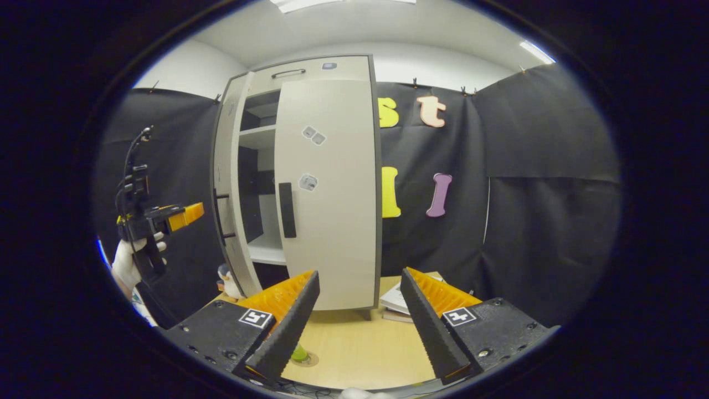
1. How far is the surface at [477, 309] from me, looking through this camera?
Depth: 6.1cm.
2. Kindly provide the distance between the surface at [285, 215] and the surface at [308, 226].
I get 6.9cm.
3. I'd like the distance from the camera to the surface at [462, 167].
92.7cm, roughly.
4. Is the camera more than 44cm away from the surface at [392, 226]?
Yep.
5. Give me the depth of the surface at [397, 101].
It's 93.4cm away.
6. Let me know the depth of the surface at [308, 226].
Roughly 45.1cm from the viewpoint.
